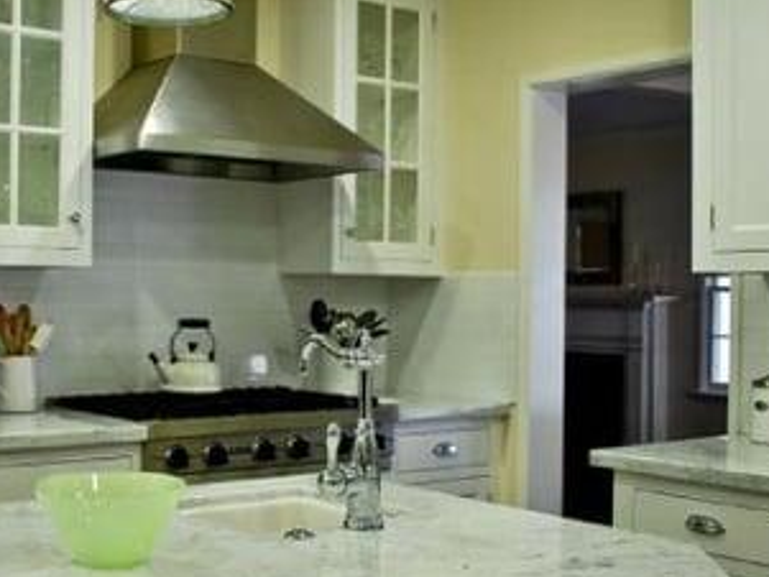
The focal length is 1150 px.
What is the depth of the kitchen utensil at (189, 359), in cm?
404.7
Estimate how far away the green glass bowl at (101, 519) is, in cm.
163.9
